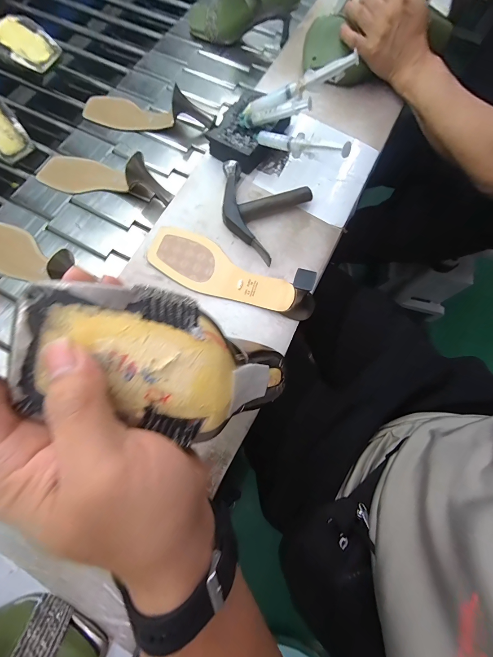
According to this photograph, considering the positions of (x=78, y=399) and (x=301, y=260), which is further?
(x=301, y=260)

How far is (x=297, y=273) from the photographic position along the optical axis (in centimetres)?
29.2

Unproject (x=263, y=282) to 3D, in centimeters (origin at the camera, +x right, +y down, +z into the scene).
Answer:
(2.3, -6.3, 36.6)

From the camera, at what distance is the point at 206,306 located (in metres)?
0.362

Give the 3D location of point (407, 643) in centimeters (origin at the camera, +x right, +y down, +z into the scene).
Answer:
(11.8, 23.0, 19.7)

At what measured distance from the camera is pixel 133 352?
139 mm

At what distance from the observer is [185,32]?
1.971ft

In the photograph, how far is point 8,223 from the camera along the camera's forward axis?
0.454 metres

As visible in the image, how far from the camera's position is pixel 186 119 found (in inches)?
20.55

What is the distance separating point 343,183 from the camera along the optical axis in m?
0.427

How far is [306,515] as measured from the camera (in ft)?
1.203

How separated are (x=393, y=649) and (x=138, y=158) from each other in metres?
0.622

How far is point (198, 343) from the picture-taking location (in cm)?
15.6

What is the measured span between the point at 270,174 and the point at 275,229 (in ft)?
0.339

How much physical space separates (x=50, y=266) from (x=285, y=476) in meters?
0.463

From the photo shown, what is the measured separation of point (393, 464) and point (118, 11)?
109.1cm

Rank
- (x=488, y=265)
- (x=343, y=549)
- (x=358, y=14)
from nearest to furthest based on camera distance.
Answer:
(x=343, y=549) → (x=358, y=14) → (x=488, y=265)

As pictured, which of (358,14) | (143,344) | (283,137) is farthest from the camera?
(358,14)

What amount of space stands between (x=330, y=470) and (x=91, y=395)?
37.9cm

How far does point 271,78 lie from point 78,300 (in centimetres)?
60.9

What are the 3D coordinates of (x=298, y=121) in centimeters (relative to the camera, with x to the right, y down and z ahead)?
(8.9, -35.1, 45.7)

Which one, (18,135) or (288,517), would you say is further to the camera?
(18,135)

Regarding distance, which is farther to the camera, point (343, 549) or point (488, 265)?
point (488, 265)
